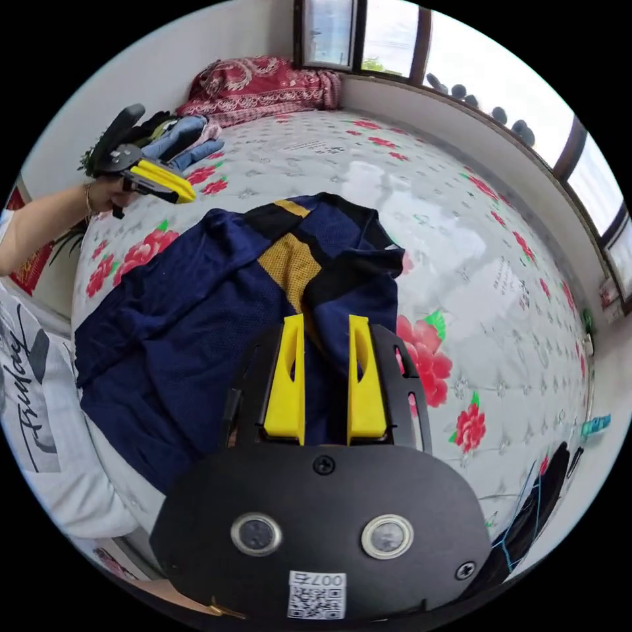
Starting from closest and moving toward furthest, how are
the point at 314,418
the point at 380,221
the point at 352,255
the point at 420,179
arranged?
the point at 314,418, the point at 352,255, the point at 380,221, the point at 420,179

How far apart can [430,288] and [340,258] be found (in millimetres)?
157

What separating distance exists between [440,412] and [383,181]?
0.521m

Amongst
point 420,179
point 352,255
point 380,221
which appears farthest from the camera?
point 420,179

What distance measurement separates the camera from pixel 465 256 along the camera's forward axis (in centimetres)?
30.4

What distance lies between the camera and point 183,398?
0.588 ft

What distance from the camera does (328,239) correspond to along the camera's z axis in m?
0.277

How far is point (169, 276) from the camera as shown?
0.236 meters

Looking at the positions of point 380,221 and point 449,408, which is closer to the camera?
point 449,408

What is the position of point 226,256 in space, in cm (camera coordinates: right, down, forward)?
(-13.8, -10.2, 24.8)

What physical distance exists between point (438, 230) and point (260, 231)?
36.4cm

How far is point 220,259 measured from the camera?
249 millimetres

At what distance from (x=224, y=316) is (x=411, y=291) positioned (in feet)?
0.885

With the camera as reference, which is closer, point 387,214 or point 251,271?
point 251,271

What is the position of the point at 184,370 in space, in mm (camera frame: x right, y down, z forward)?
(-167, 57, 191)

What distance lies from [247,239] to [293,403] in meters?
0.267

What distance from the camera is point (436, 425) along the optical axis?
0.194 m

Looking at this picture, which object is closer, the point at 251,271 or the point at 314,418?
the point at 314,418

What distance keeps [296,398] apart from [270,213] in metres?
0.312

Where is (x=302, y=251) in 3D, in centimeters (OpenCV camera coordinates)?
(-2.3, -11.0, 26.6)

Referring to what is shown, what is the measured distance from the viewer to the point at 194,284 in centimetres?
23.4

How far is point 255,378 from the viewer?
0.077 m

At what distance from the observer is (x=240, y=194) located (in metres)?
0.332
